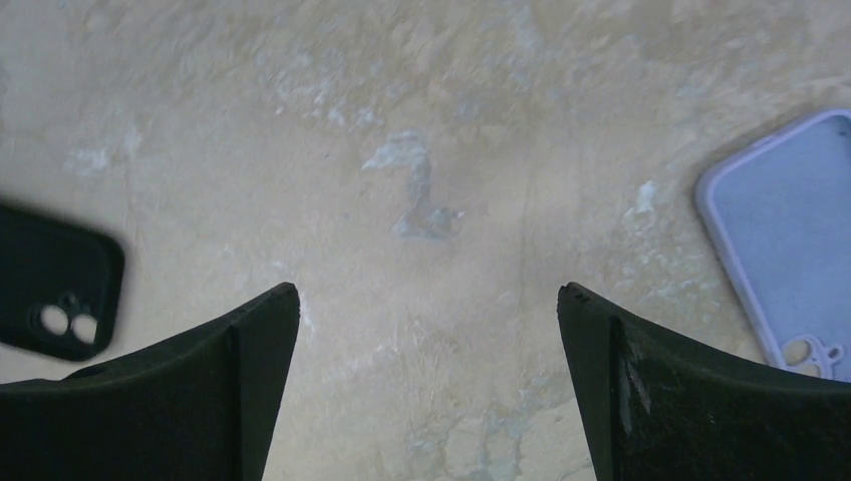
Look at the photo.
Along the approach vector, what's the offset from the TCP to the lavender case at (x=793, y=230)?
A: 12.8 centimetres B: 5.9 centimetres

B

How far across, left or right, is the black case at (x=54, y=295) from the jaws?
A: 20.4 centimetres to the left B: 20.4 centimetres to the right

A

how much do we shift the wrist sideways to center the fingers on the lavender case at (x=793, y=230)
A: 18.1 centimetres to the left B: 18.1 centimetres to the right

B

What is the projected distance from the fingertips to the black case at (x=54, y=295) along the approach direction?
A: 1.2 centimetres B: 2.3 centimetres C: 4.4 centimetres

C

